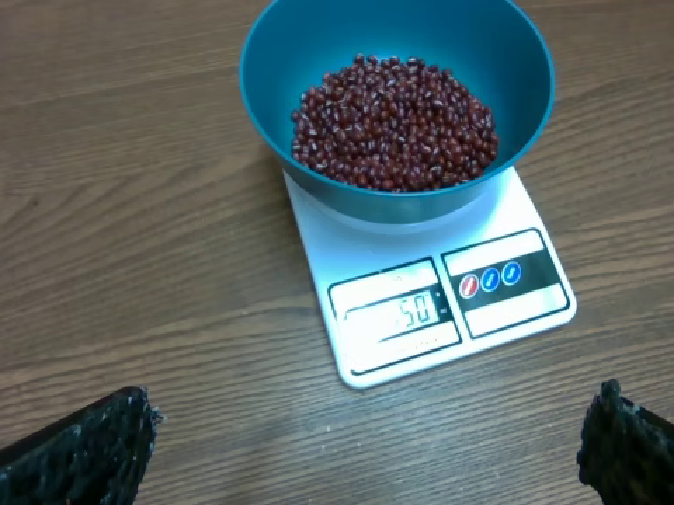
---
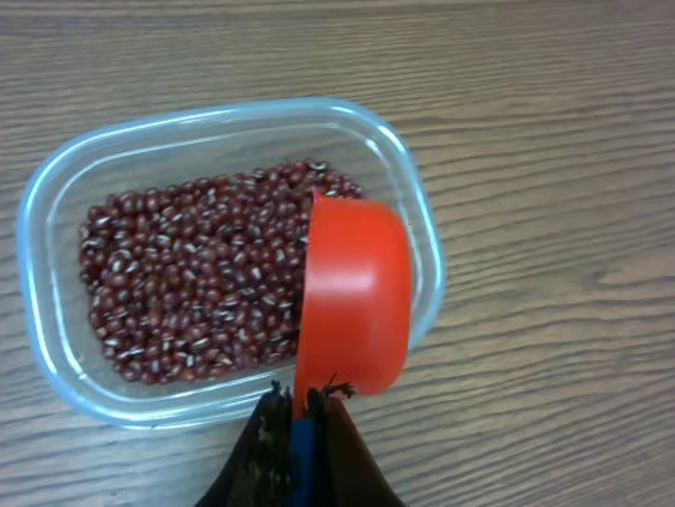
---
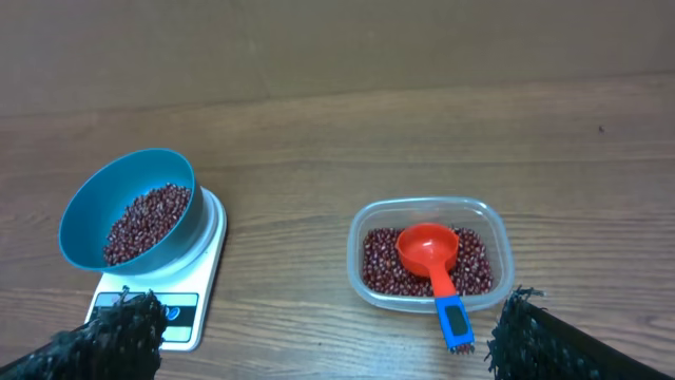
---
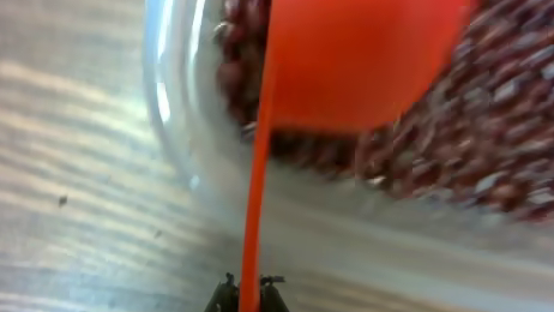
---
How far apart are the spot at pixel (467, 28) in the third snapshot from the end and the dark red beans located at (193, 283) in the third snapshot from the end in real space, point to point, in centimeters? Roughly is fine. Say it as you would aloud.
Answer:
twenty-six centimetres
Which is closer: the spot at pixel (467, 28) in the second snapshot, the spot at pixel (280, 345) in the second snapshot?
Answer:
the spot at pixel (280, 345) in the second snapshot
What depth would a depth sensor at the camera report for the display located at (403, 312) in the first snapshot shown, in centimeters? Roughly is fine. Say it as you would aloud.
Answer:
twenty-seven centimetres
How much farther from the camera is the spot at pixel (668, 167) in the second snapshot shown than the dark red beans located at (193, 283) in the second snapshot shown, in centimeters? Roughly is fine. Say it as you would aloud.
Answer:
thirteen centimetres
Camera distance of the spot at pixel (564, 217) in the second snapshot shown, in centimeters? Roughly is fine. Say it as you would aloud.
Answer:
thirty centimetres
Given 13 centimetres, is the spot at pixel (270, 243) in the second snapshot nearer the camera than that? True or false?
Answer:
false
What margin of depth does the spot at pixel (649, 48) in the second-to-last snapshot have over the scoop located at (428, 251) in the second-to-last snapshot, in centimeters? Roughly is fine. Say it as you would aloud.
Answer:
ten centimetres
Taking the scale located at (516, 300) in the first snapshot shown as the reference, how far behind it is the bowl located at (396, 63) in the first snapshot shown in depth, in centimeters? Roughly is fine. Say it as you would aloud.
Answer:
four centimetres
